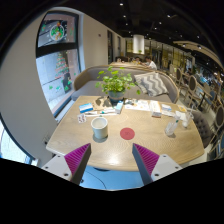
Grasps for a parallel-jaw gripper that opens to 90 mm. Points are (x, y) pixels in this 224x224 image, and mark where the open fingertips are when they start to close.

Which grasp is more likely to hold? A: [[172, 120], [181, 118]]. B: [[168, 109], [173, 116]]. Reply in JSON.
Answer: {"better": "A", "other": "finger_hits_object"}

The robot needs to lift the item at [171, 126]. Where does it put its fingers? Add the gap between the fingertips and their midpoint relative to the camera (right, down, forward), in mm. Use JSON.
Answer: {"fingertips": [[172, 116], [180, 121]], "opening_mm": 63, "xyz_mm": [373, 42, 406]}

